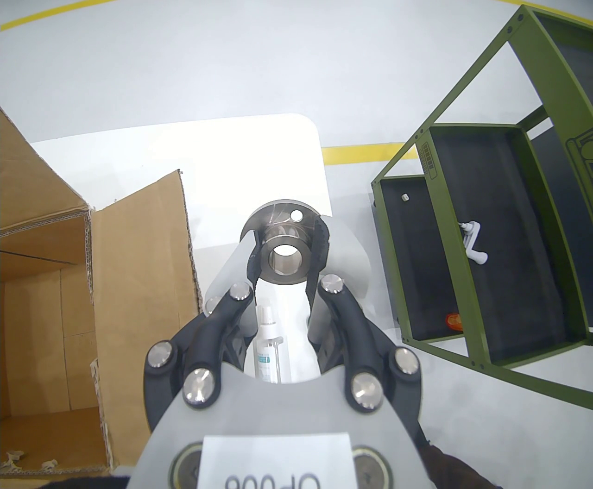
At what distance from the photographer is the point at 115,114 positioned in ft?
3.644

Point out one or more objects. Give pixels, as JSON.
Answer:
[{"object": "green metal rack", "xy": [469, 260]}, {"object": "small spray bottle", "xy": [268, 346]}]

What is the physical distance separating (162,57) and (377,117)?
126.1cm

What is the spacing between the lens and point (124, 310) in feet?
0.589

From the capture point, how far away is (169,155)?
15.69 inches

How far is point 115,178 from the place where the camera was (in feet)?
1.268

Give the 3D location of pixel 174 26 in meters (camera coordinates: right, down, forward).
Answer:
(-0.687, -1.305, 1.273)

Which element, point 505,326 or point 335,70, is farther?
point 335,70

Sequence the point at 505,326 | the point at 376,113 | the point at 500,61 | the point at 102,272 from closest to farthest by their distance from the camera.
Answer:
the point at 102,272, the point at 505,326, the point at 376,113, the point at 500,61

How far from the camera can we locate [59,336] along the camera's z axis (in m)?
0.325

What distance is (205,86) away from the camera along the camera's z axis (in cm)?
117.3

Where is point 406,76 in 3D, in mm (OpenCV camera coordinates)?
(709, -958, 1249)

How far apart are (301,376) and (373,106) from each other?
1345 mm

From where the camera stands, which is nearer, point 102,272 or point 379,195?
point 102,272

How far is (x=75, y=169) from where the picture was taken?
388mm

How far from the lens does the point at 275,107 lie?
1159 mm

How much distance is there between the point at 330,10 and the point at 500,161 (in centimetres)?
149.0

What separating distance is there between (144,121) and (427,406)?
1866 mm
